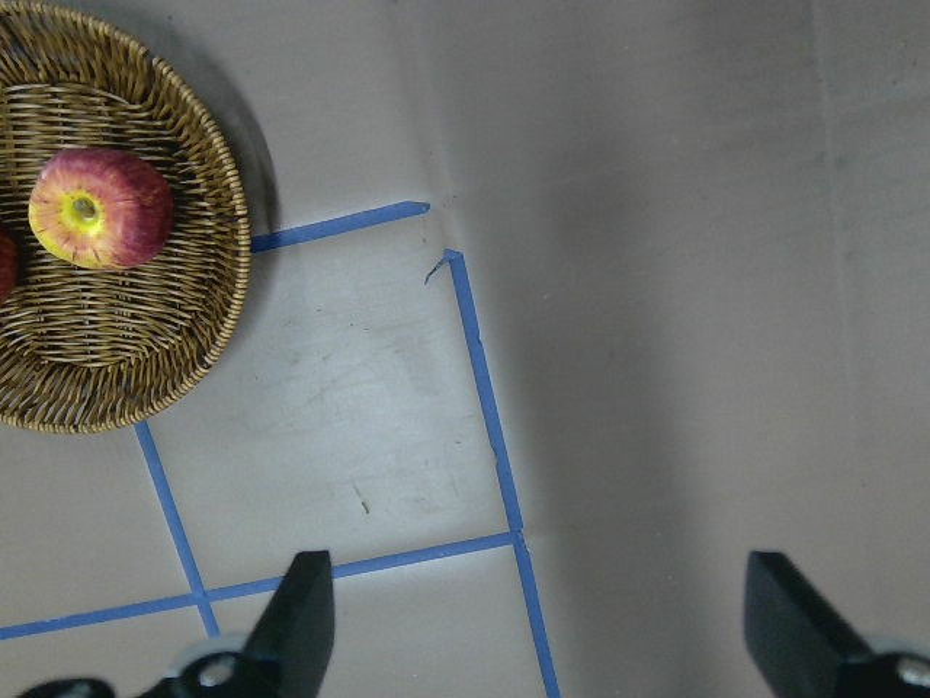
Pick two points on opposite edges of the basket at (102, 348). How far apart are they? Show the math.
Actual span ≈ 23.1 cm
Edge pixels: (124, 34), (124, 425)
Apparent span = 425 - 34 = 391 px
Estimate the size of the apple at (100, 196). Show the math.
Actual span ≈ 6.5 cm
Edge pixels: (100, 149), (100, 268)
Apparent span = 268 - 149 = 119 px
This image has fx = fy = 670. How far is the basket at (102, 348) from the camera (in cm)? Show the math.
Distance = focal length · actual span / apparent span = 670 · 23.1 / 391 = 39.6 cm
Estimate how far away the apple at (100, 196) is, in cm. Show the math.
Distance = focal length · actual span / apparent span = 670 · 6.5 / 119 = 36.6 cm
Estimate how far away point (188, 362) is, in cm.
42.3
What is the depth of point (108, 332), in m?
0.436
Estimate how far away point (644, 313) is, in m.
0.433
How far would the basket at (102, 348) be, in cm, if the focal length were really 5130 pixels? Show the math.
Distance = focal length · actual span / apparent span = 5130 · 23.1 / 391 = 303.1 cm
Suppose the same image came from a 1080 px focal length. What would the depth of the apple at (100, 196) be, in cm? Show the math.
Distance = focal length · actual span / apparent span = 1080 · 6.5 / 119 = 59.0 cm
